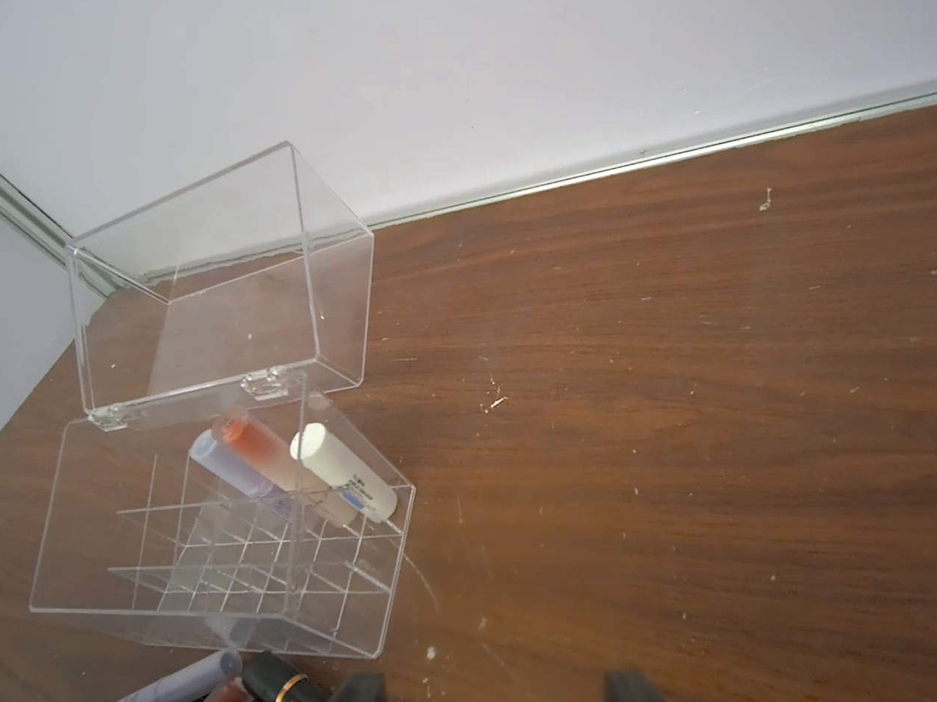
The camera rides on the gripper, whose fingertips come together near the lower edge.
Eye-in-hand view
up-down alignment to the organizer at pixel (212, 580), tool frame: 5.8 inches down
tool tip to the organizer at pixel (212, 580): 11.2 inches
